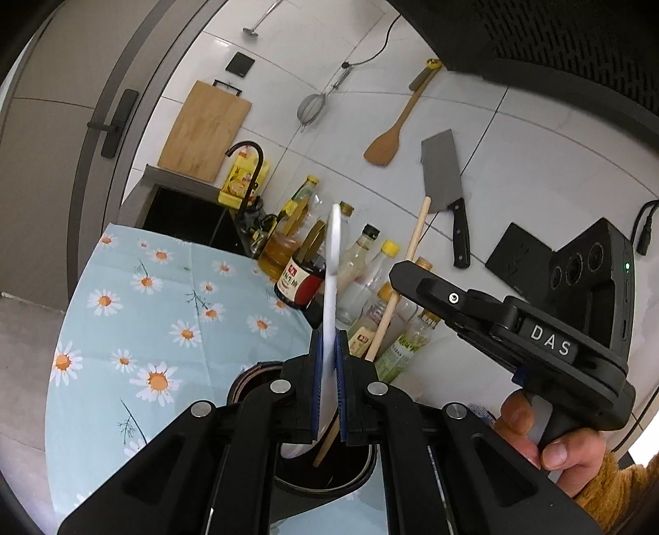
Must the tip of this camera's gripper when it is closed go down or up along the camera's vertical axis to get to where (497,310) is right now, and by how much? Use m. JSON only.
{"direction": "up", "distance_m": 0.020}

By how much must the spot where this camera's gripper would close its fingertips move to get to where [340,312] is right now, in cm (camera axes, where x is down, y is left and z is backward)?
(3.7, -1.9, -35.4)

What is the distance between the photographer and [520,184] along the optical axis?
324 millimetres

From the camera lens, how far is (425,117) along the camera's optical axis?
19.41 inches

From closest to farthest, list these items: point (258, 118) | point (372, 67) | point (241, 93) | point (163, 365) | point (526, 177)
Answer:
point (163, 365)
point (526, 177)
point (372, 67)
point (241, 93)
point (258, 118)

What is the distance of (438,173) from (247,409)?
1.662ft

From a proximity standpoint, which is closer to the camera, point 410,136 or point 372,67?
point 410,136

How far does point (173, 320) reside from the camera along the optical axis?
1.116ft

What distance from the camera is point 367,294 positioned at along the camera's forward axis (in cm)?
46.1

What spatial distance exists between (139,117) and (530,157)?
1181mm

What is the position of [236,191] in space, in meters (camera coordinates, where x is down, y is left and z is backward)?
(-0.333, 0.379, -0.931)

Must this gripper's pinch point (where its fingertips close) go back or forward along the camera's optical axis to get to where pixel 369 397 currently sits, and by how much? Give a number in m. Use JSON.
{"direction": "back", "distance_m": 0.057}

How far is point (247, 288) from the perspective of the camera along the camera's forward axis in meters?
0.543

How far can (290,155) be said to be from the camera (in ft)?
3.125

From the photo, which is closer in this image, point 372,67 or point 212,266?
point 212,266

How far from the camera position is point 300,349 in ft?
1.516

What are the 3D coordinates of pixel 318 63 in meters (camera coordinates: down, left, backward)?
(-0.894, 0.051, -0.800)

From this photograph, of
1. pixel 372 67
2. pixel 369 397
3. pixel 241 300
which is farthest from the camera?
pixel 372 67

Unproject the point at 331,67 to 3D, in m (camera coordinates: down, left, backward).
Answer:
(-0.901, -0.003, -0.830)

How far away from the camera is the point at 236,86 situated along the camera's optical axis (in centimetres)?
73.1

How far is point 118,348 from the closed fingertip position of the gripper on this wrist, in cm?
29.9

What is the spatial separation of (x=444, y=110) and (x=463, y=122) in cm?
6.9

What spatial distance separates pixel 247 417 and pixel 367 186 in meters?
0.609

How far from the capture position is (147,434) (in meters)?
0.176

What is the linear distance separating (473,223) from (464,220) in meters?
0.021

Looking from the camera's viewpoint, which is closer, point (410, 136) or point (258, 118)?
point (410, 136)

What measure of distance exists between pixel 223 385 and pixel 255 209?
30.22 inches
